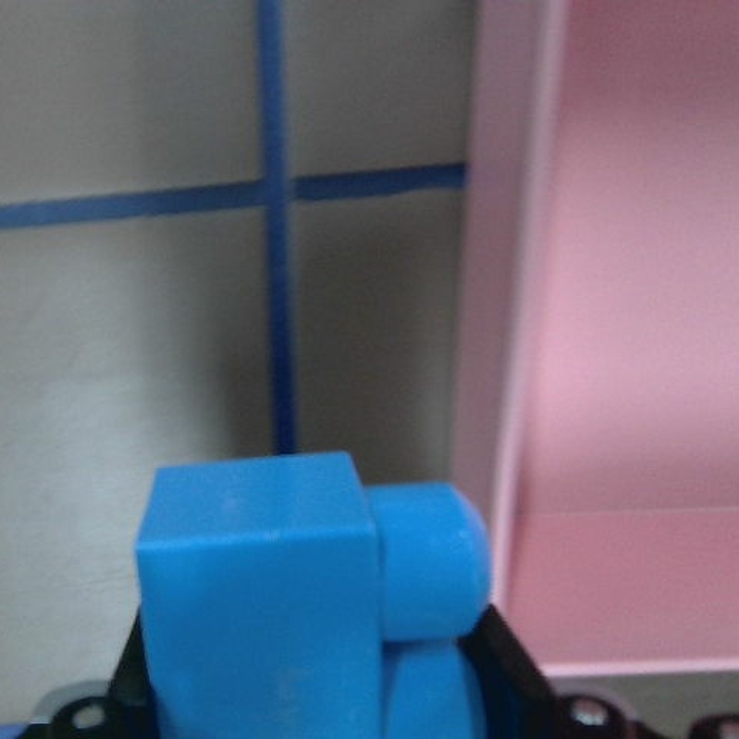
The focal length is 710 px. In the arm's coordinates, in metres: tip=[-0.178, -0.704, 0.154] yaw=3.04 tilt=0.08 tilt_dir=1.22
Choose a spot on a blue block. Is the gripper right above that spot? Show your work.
Blue block: at (256, 550)
Going straight down, the gripper lands at: (303, 437)
Error right in the picture ≈ -0.013 m
Error up in the picture ≈ 0.038 m (measured parallel to the ground, though from here the point appears below the landing spot)
Picture right, in the arm's axes = (cos(yaw), sin(yaw)) = (cos(3.04), sin(3.04)) = (-0.995, 0.101)
Picture up, in the arm's axes = (-sin(yaw), cos(yaw)) = (-0.101, -0.995)
Move = error right · picture right + error up · picture up = -0.013 · (-0.995, 0.101) + 0.038 · (-0.101, -0.995) = (0.009, -0.039) m
Goal = tip + move = (-0.178, -0.704) + (0.009, -0.039) = (-0.169, -0.743) m
Length of the move = √(0.009² + (-0.039)²) = 0.040 m
Lined up (within 0.02 m)? 0.040 ≥ 0.02, so no
